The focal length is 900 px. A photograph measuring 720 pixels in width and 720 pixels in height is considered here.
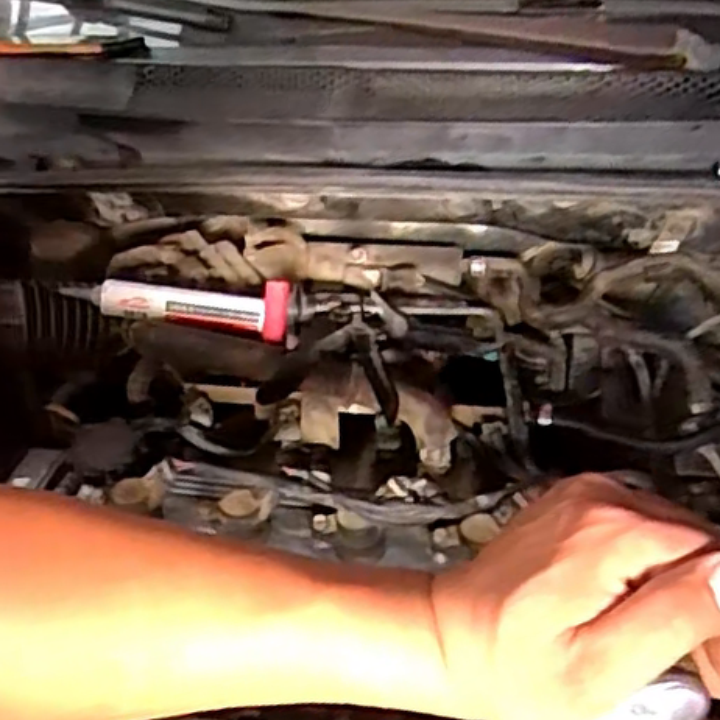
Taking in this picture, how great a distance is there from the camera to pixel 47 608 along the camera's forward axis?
0.326 metres

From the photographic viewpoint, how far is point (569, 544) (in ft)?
1.072

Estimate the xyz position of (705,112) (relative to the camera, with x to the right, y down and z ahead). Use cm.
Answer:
(25.7, -18.5, 69.3)

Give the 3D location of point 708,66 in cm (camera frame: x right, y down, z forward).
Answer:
(26.7, -22.6, 71.1)

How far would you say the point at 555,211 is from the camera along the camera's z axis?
758mm

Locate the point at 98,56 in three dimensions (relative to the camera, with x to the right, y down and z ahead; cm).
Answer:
(-23.7, -27.5, 79.9)

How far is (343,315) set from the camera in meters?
0.745

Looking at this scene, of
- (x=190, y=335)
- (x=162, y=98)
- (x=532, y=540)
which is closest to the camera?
(x=532, y=540)

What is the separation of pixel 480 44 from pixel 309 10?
15.9 cm

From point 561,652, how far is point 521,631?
0.050ft

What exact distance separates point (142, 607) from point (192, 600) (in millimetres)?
19

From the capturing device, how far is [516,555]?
34.6cm

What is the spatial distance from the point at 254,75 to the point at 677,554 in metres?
0.579

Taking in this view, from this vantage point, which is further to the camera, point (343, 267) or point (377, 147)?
point (343, 267)

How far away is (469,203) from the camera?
2.443 ft

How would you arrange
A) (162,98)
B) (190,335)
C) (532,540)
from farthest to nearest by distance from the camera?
(162,98) > (190,335) > (532,540)

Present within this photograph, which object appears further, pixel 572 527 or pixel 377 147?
pixel 377 147

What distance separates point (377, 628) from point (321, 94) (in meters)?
0.504

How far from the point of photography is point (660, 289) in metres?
0.913

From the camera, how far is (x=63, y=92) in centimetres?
79.9

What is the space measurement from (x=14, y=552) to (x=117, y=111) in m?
0.535

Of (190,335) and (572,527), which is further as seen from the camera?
(190,335)

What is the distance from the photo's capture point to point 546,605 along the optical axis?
1.043ft
